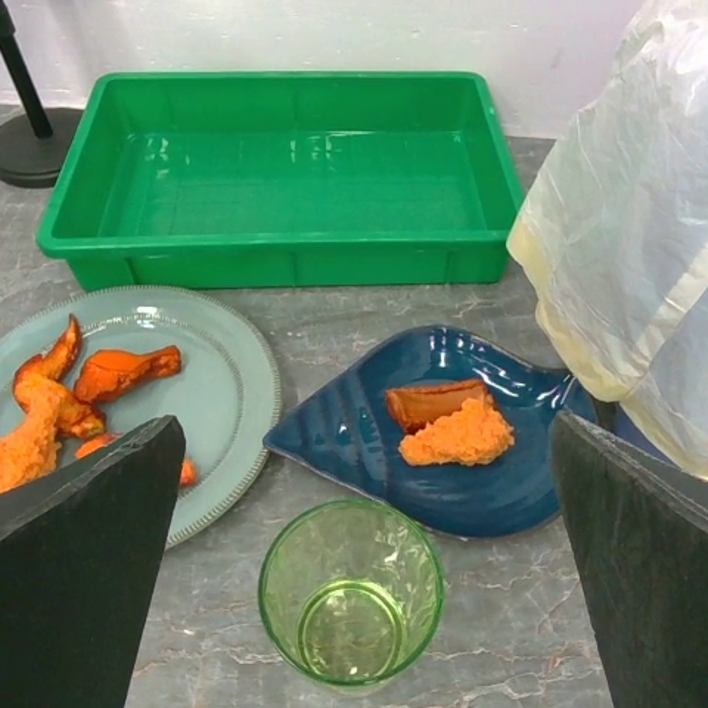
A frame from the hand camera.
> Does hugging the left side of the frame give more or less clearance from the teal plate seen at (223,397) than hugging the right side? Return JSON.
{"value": "less"}
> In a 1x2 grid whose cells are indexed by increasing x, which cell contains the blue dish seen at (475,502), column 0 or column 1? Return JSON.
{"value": "column 1"}
